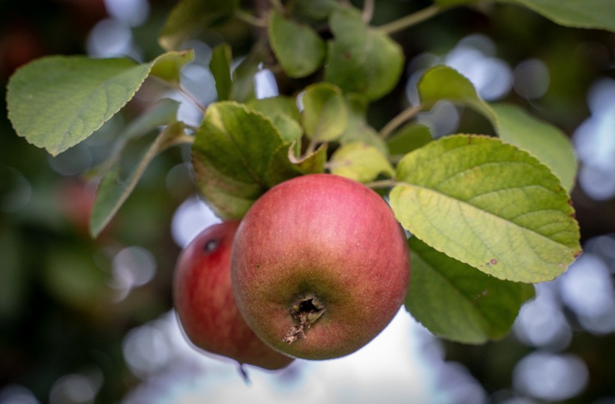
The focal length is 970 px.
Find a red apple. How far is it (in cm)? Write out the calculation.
Pixel: (319, 267)
Edge pixels: (300, 357), (339, 177)
Span in the image = √((339 - 300)² + (357 - 177)²) = 184 px
Real span ≈ 6.8 cm
Depth = focal length · real span / span in the image = 970 · 6.8 / 184 = 35.8 cm
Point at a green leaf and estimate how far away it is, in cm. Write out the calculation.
Pixel: (488, 207)
Edge pixels: (398, 165), (580, 252)
Span in the image = √((580 - 398)² + (252 - 165)²) = 202 px
Real span ≈ 7.6 cm
Depth = focal length · real span / span in the image = 970 · 7.6 / 202 = 36.5 cm
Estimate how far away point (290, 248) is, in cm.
35.0
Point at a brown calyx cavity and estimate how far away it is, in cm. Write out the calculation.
Pixel: (304, 317)
Edge pixels: (288, 343), (316, 297)
Span in the image = √((316 - 288)² + (343 - 297)²) = 54 px
Real span ≈ 2.0 cm
Depth = focal length · real span / span in the image = 970 · 2.0 / 54 = 35.9 cm
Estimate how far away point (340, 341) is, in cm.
36.0
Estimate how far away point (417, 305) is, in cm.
41.8
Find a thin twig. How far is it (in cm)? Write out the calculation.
Pixel: (411, 19)
Edge pixels: (379, 31), (448, 7)
Span in the image = √((448 - 379)² + (31 - 7)²) = 73 px
Real span ≈ 3.6 cm
Depth = focal length · real span / span in the image = 970 · 3.6 / 73 = 47.8 cm
